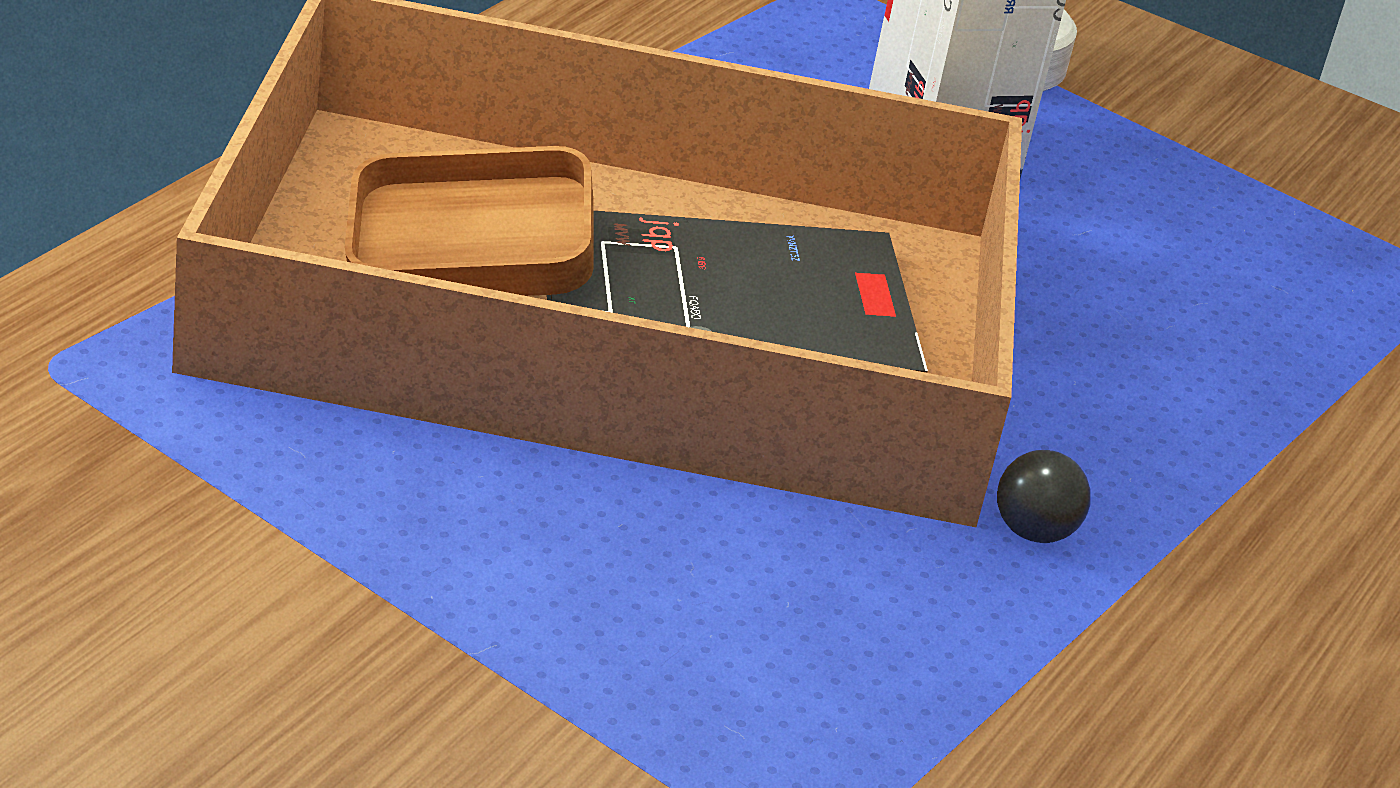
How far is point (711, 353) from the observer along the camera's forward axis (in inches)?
45.90

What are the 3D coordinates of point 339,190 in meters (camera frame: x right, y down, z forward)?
(-0.187, -0.106, 1.351)

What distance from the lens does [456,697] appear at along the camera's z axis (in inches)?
41.75

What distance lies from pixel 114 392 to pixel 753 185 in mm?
385

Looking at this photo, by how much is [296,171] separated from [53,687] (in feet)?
1.330

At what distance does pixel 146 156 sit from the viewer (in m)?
2.613

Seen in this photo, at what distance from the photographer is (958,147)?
4.525ft

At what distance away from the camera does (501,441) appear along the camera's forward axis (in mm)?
1203

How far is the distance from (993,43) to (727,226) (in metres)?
0.180

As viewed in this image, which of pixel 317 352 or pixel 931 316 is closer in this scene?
pixel 317 352

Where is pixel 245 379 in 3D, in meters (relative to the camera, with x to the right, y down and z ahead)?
(-0.211, -0.007, 1.206)

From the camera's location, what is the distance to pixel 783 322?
4.223 ft

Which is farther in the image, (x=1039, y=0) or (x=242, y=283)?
(x=1039, y=0)

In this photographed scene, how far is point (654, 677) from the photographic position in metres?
1.088

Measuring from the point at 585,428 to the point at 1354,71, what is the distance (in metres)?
1.780

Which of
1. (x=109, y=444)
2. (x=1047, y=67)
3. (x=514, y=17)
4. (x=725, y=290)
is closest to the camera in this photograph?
(x=109, y=444)

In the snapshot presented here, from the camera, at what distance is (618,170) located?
140.8 cm

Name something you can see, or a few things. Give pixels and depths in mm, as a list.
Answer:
- ball [1043, 496]: 1173 mm
